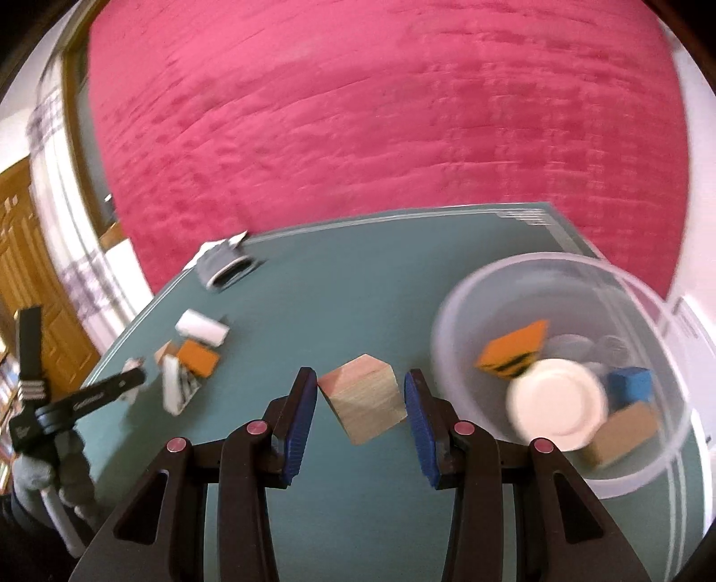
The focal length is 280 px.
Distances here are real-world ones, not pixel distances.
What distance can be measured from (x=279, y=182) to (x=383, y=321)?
1.336 feet

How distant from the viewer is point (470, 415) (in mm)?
128

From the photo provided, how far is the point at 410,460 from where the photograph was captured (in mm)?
149

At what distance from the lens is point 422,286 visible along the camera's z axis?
28.9 cm

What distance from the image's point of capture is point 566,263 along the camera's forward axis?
0.700ft

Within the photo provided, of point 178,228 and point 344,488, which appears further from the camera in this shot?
point 178,228

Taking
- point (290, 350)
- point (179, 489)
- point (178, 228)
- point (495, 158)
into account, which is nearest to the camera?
point (179, 489)

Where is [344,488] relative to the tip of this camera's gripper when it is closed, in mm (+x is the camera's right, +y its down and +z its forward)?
(-10, 77, 13)

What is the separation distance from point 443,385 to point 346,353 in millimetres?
105

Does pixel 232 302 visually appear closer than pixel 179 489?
No

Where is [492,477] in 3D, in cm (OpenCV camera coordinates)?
(3.3, 4.3, 5.2)

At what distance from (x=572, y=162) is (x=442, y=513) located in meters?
0.57

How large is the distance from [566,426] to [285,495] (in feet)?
0.58

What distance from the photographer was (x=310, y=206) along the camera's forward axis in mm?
528

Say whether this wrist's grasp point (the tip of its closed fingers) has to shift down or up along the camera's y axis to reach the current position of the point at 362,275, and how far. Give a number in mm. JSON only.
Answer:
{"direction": "up", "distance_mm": 70}

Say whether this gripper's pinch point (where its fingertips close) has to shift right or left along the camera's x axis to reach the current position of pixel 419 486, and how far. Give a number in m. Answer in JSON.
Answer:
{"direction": "right", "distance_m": 0.035}

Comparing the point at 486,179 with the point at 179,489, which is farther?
the point at 486,179

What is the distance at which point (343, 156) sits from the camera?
0.46m

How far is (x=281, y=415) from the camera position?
0.264 feet

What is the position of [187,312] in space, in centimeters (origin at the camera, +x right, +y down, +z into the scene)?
(-20.5, 1.1, 28.5)

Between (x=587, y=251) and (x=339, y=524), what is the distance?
0.39m

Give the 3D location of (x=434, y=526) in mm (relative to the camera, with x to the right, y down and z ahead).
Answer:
(42, 123, 111)

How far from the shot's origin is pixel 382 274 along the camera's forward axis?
0.33 meters

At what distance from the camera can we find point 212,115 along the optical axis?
43.7cm

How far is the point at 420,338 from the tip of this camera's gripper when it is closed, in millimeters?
115

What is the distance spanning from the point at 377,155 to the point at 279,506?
0.51 m

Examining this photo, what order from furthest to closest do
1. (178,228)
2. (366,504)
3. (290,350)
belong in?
(178,228)
(290,350)
(366,504)
